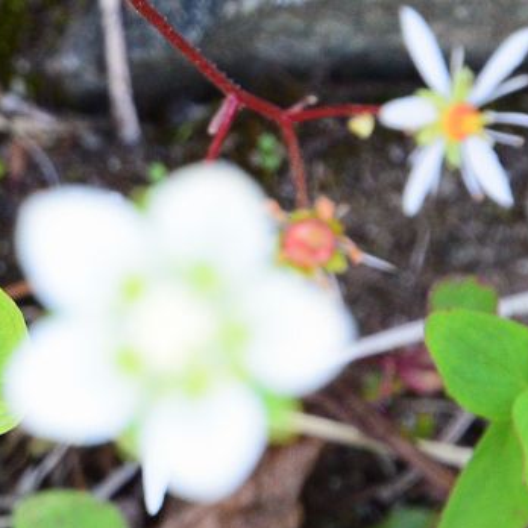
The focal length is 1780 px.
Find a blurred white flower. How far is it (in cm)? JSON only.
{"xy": [169, 326], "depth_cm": 14.3}
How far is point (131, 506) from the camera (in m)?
0.210
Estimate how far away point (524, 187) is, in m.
0.221
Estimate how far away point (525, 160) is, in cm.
22.2
